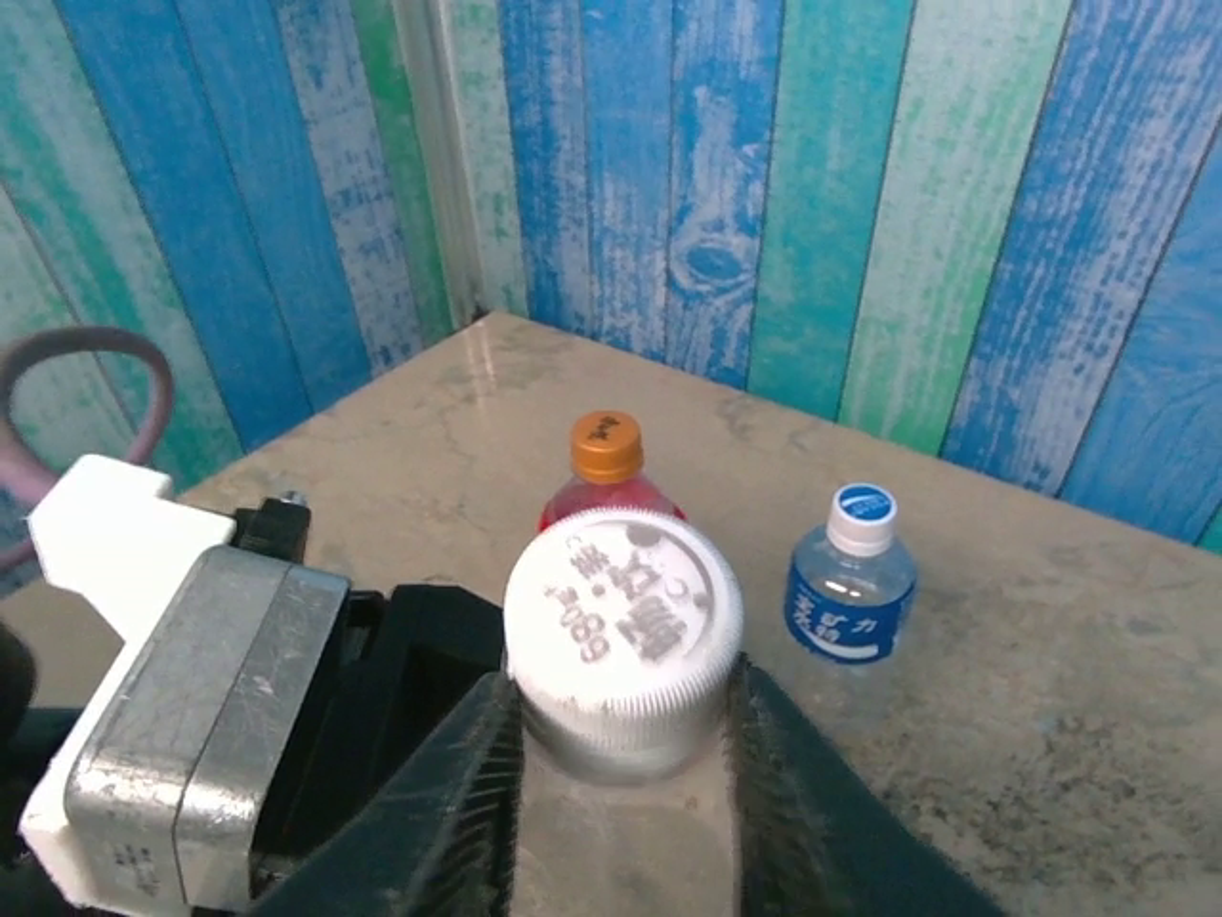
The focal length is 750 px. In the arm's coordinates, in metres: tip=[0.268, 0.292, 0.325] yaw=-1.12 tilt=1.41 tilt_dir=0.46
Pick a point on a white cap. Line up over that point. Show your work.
White cap: pixel (621, 597)
Spot straight below the gripper: (622, 709)
Offset right in the image ≈ 0.000 m
Offset up in the image ≈ 0.004 m
Image right, in the arm's axes = (cos(yaw), sin(yaw)) = (cos(-1.12), sin(-1.12)) = (0.436, -0.900)
Image up, in the arm's axes = (-sin(yaw), cos(yaw)) = (0.900, 0.436)
Move = offset right × image right + offset up × image up = 0.000 × (0.436, -0.900) + 0.004 × (0.900, 0.436) = (0.004, 0.002) m
Goal = tip + move = (0.268, 0.292) + (0.004, 0.002) = (0.272, 0.294) m
Distance to move = √(0.004² + 0.002²) = 0.004 m
Already lined up (within 0.02 m)? 0.004 < 0.02, so yes
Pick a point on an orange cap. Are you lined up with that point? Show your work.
Orange cap: pixel (604, 440)
Spot straight below the gripper: (622, 709)
Offset right in the image ≈ -0.011 m
Offset up in the image ≈ 0.193 m
Image right, in the arm's axes = (cos(yaw), sin(yaw)) = (cos(-1.12), sin(-1.12)) = (0.436, -0.900)
Image up, in the arm's axes = (-sin(yaw), cos(yaw)) = (0.900, 0.436)
Move = offset right × image right + offset up × image up = -0.011 × (0.436, -0.900) + 0.193 × (0.900, 0.436) = (0.169, 0.094) m
Goal = tip + move = (0.268, 0.292) + (0.169, 0.094) = (0.437, 0.386) m
Distance to move = √(0.169² + 0.094²) = 0.193 m
Lined up (within 0.02 m)? 0.193 ≥ 0.02, so no
